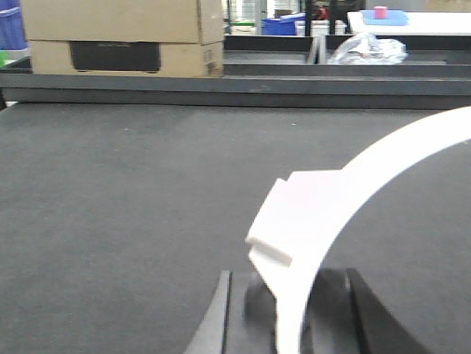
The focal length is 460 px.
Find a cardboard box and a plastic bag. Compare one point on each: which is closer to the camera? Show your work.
Cardboard box: pixel (104, 31), depth: about 122.1 cm
Plastic bag: pixel (375, 51), depth: about 181.3 cm
Depths: 122.1 < 181.3
Closer to the camera: cardboard box
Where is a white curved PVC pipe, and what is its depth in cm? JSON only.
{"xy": [304, 211], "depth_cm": 12.9}
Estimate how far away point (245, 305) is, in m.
0.095
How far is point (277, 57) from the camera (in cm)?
200.6
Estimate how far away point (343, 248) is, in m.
0.671
